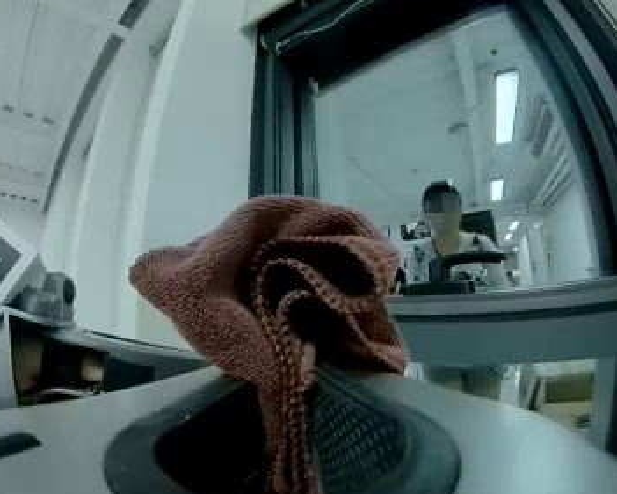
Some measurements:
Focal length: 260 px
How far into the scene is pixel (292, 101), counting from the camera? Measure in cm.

72.7 cm.

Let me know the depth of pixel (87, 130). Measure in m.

1.929 m.

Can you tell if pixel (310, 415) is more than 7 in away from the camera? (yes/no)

No.

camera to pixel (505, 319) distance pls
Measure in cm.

33.3 cm.

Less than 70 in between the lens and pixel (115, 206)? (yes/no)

Yes.

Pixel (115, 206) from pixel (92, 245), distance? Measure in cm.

21.4 cm.

